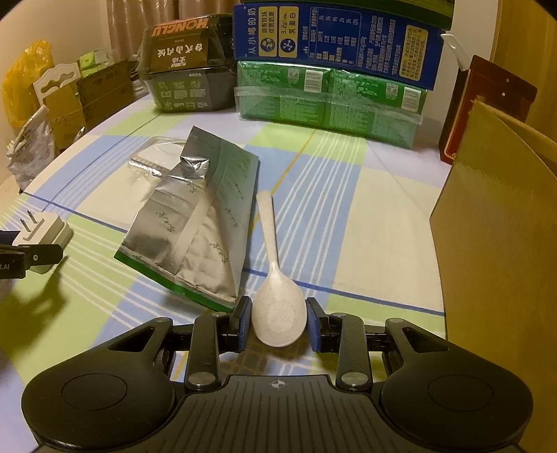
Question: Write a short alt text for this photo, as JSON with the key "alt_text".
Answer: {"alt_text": "A black gripper at a striped table with a pale spoon-shaped object, a silver pouch and several boxes and packages."}

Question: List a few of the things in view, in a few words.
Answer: Black gripper, white spoon-like object, silver pouch, boxes, striped tabletop

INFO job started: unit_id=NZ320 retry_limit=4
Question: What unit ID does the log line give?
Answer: NZ320

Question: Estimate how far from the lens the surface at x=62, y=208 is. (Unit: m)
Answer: Approx. 0.238m.

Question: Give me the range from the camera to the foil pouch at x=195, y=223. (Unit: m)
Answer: Approx. 0.159m.

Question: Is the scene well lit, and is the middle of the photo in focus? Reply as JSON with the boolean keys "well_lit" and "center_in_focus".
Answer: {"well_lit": true, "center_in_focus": true}

